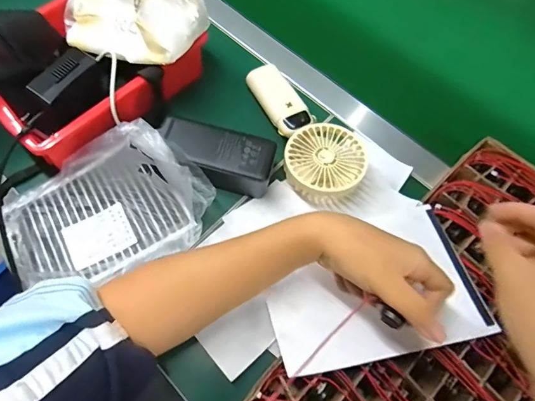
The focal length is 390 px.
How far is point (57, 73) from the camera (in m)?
0.394
